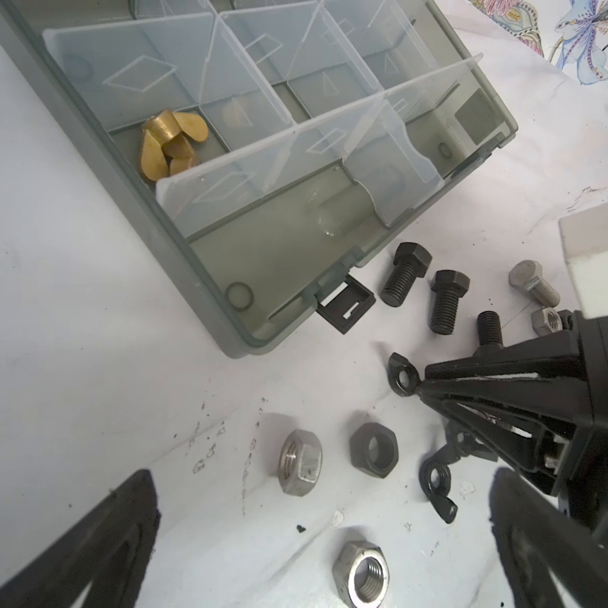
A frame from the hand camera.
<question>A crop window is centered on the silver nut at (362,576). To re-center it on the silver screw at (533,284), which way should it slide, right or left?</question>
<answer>right</answer>
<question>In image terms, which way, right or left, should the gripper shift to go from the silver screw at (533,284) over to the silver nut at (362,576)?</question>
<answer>left</answer>
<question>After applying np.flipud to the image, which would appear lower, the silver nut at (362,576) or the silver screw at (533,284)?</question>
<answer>the silver screw</answer>
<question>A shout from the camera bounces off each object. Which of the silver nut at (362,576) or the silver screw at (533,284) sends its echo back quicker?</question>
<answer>the silver nut</answer>
